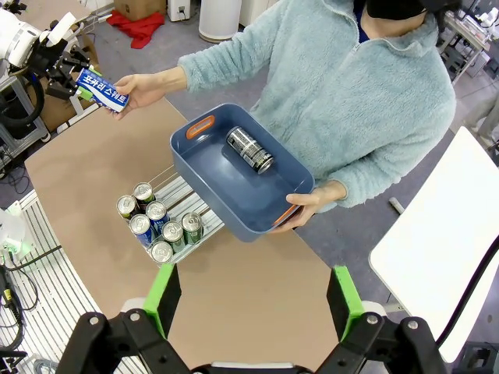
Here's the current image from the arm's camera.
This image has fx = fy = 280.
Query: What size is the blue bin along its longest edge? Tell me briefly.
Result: End to end, the blue bin spans about 29.4 cm.
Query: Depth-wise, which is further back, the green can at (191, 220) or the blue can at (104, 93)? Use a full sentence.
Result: Between the green can at (191, 220) and the blue can at (104, 93), the more distant from the lens is the green can.
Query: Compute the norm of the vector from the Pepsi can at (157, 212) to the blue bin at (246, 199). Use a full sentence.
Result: The segment joining the Pepsi can at (157, 212) and the blue bin at (246, 199) has a length of 22.8 cm.
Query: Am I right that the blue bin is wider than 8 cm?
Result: Yes
